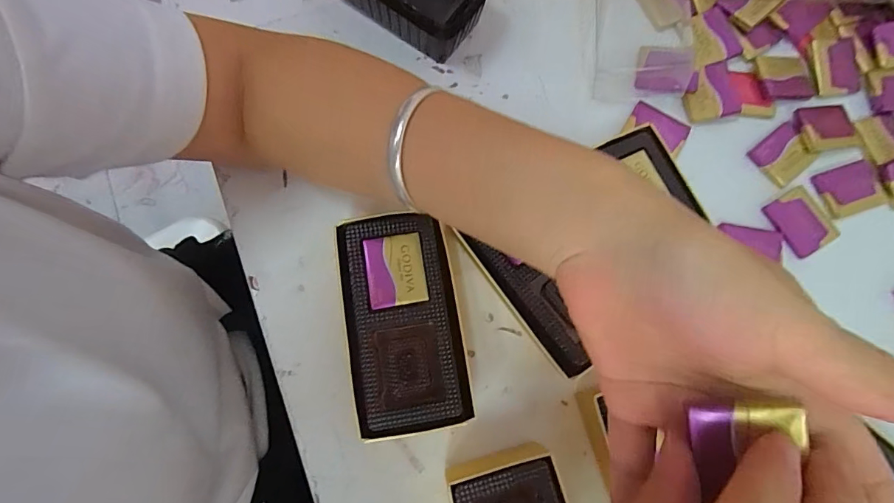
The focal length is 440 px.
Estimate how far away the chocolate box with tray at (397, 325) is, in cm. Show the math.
Edges: (387, 213), (419, 433)
Actual span ≈ 12.6 cm
Apparent span = √((419 − 387)² + (433 − 213)²) = 222 px
Distance from the camera = focal length × actual span / apparent span = 440 × 12.6 / 222 = 25.0 cm
